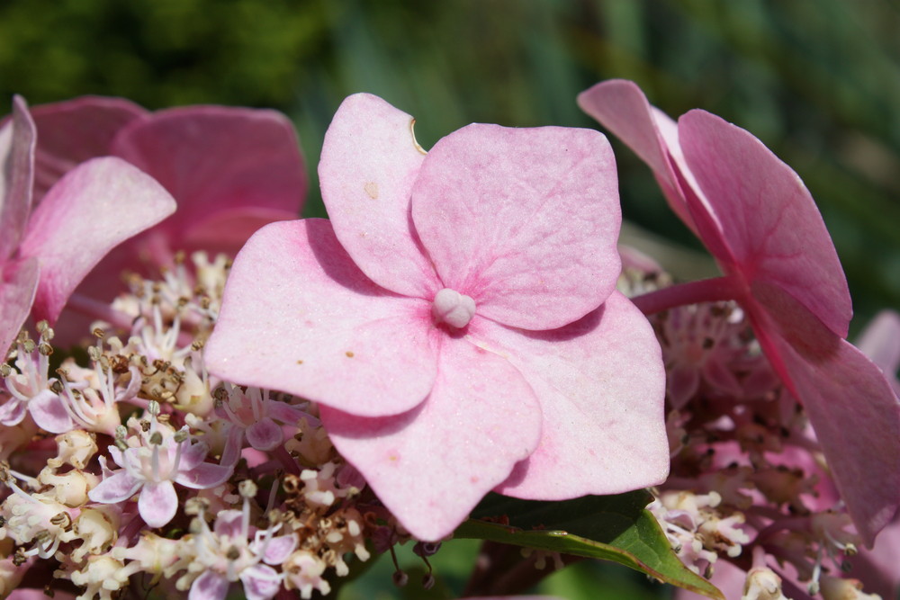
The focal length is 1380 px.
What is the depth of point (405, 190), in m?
0.12
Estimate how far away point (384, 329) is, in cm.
11.1
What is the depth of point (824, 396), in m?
0.12
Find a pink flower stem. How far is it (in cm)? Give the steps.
Pixel: (688, 294)
Opposite edges: (634, 304), (738, 285)
Apparent size = sqrt((738 - 634)^2 + (304 - 285)^2) = 106 px
Real size ≈ 1.0 cm
Distance = focal length * real size / apparent size = 1380 * 1.0 / 106 = 13.0 cm
